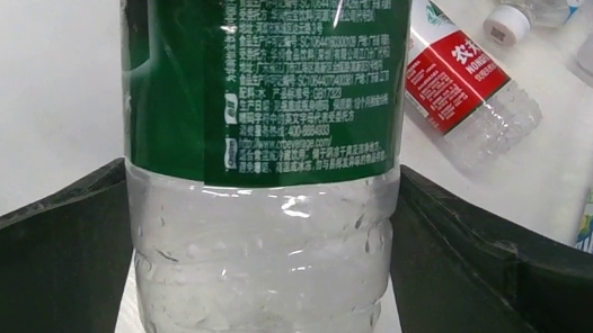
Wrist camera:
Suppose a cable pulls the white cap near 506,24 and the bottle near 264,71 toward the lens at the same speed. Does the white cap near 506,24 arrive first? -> no
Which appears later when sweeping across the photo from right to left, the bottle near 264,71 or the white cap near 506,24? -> the bottle
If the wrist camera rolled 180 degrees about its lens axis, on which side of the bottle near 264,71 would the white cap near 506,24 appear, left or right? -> left
